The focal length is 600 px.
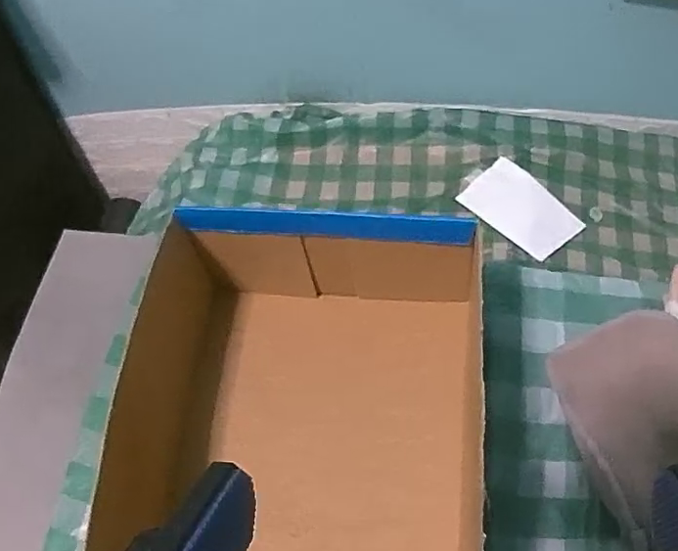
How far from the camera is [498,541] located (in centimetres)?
38.3

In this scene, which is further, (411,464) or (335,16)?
(335,16)

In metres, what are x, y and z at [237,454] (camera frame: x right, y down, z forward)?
(-0.081, 0.135, 0.444)

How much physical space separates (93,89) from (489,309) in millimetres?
941

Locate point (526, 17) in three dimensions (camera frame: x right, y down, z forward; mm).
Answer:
(273, -402, 828)

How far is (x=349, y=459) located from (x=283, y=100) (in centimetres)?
78.3

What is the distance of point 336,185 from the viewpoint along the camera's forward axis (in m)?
1.029

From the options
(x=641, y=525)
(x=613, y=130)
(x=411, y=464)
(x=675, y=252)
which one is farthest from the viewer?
(x=613, y=130)

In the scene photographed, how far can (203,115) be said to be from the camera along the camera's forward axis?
1.110m

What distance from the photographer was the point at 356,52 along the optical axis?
3.103 ft

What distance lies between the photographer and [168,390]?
43.6cm

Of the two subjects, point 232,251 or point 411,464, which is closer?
point 411,464

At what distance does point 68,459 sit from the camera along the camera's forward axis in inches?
17.96

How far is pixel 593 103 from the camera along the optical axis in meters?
0.946

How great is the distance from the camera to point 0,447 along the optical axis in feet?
1.534

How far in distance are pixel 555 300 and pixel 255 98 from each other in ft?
2.497

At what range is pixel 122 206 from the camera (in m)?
1.336

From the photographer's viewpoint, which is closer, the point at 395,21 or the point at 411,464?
the point at 411,464

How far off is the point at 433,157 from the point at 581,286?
575 millimetres

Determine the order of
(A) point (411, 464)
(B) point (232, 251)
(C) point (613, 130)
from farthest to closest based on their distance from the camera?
1. (C) point (613, 130)
2. (B) point (232, 251)
3. (A) point (411, 464)

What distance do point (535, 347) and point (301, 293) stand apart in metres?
0.199

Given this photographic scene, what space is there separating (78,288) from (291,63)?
0.593 m

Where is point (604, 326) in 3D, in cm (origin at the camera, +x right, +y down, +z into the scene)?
(19.9, 3.8, 42.0)
